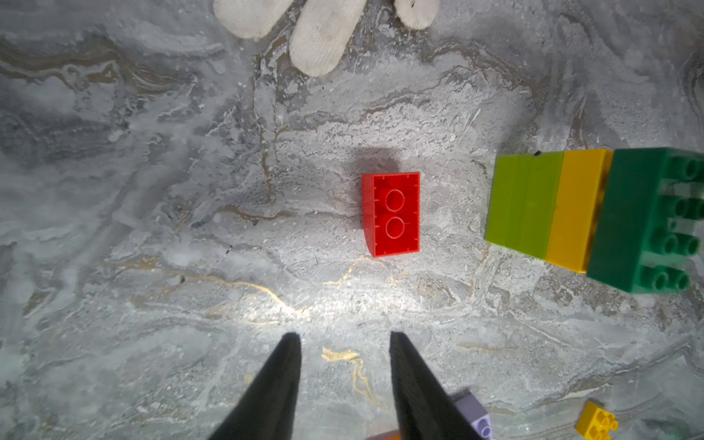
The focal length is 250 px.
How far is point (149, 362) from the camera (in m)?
0.146
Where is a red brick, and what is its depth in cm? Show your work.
Pixel: (392, 213)
Edge pixels: (390, 174), (394, 255)
Span in the image = sqrt((394 - 390)^2 + (255 - 174)^2) = 81 px
True span ≈ 4.8 cm
Depth = focal length * true span / span in the image = 250 * 4.8 / 81 = 14.8 cm
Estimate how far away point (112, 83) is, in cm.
12.7
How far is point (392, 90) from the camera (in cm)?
16.5
